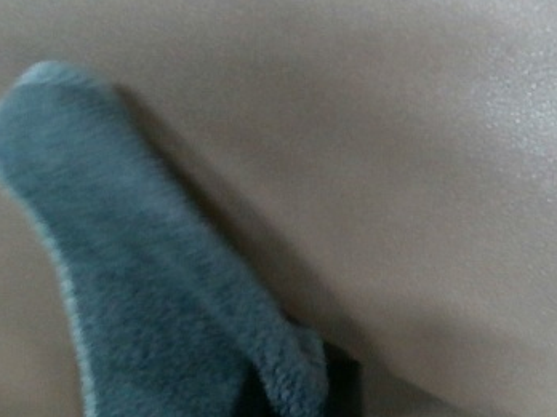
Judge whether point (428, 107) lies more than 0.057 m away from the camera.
yes
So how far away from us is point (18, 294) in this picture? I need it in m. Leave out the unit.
0.166
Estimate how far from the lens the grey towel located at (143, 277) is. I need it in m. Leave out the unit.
0.144
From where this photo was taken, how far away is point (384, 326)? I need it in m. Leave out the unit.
0.149
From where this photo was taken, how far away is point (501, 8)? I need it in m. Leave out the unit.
0.129
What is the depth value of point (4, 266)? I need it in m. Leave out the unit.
0.165
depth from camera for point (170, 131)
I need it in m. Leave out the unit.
0.149
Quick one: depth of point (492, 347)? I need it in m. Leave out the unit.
0.146
